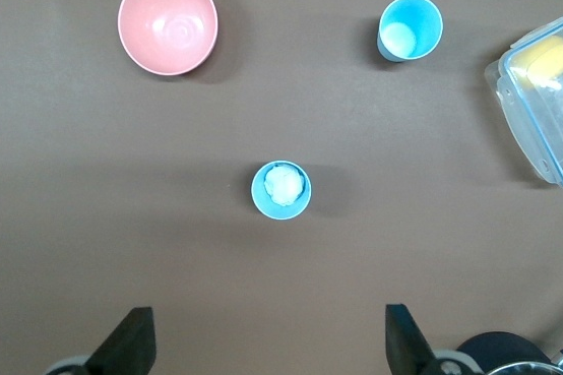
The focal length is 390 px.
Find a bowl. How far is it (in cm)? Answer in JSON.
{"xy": [167, 12], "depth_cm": 55.1}
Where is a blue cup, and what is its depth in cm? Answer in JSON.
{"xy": [411, 27], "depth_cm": 54.6}
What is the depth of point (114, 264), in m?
0.606
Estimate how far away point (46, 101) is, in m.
0.584
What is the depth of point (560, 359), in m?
0.513
